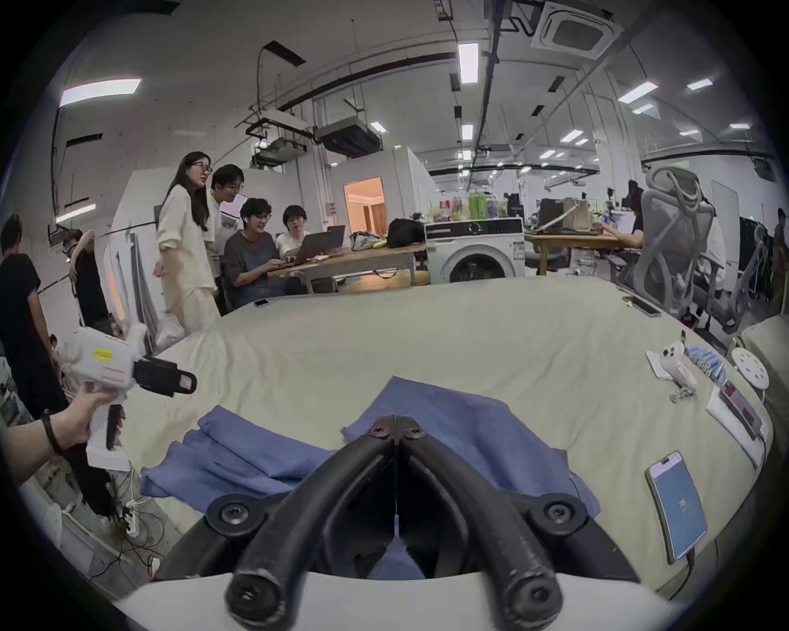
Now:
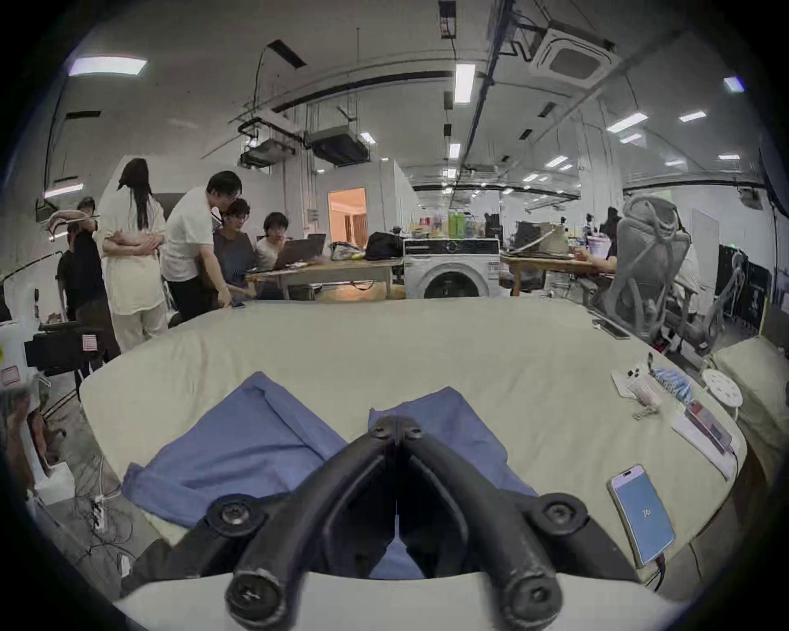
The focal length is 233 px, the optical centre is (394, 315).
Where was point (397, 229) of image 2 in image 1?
[417, 215]
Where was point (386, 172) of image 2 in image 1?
[401, 159]
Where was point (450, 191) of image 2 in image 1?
[467, 173]
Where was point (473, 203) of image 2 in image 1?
[491, 183]
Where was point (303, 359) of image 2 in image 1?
[328, 352]
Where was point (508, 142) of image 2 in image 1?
[521, 119]
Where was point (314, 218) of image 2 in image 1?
[332, 211]
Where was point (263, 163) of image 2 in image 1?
[275, 162]
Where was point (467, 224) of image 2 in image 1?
[488, 204]
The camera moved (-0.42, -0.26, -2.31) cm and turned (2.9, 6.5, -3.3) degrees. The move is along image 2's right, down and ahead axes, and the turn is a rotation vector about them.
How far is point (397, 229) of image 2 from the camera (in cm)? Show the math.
Match in image 1: (417, 215)
Lens distortion: small
Corrected for the turn = (417, 215) rotated by (-2.9, -6.5, 3.3) degrees = (396, 230)
Disparity in x = 396 − 397 = -1 px, too small to triangulate
Depth by eye ≈ 264.6 cm
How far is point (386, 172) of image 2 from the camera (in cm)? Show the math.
Match in image 1: (401, 159)
Lens distortion: too large to triangulate
Depth by eye ≈ 555.1 cm
